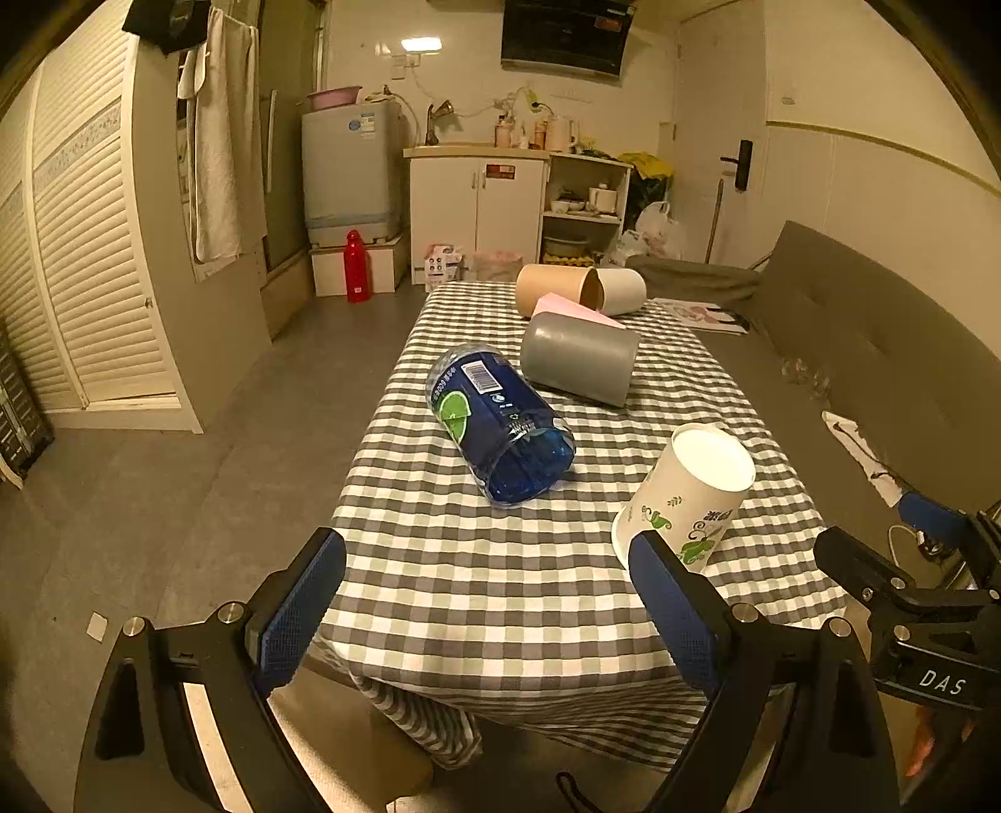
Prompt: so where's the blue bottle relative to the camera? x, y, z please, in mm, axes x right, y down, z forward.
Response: 18, 9, 217

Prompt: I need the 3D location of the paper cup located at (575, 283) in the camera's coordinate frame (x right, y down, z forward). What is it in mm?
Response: 105, -168, 418

